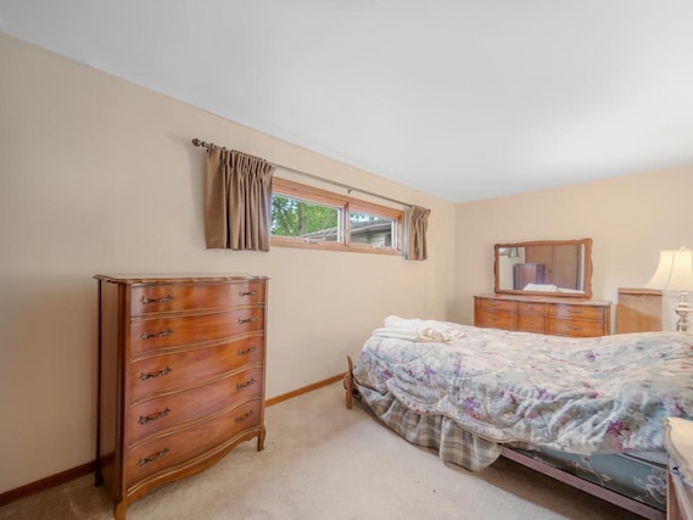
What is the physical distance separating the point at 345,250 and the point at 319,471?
2.03 meters

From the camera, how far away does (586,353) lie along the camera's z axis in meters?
2.04

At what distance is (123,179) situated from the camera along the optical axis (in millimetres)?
1789

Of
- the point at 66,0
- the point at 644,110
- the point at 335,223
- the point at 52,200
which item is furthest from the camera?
the point at 335,223

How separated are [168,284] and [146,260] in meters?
0.61

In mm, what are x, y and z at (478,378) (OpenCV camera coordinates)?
(797, 718, 1775)

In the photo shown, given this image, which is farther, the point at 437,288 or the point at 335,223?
the point at 437,288

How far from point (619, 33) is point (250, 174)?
7.61 ft

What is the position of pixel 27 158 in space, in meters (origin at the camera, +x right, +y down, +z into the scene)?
(-1.70, -0.54, 1.49)

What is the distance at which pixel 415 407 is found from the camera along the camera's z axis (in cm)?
201

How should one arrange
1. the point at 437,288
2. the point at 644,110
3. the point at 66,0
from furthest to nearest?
the point at 437,288 → the point at 644,110 → the point at 66,0

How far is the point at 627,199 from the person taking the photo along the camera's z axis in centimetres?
353

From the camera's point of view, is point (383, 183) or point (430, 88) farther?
point (383, 183)

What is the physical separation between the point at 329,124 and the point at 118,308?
194 centimetres

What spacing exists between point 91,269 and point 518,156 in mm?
3700

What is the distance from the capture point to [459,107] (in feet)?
6.95

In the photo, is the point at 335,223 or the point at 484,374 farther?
the point at 335,223

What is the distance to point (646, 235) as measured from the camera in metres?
3.41

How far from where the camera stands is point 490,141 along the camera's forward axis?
267cm

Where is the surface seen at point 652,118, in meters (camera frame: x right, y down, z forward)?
(2.31, -1.07, 2.24)

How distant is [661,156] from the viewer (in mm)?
2978

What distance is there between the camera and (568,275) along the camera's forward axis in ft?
12.7

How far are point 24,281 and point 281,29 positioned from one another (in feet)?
6.14
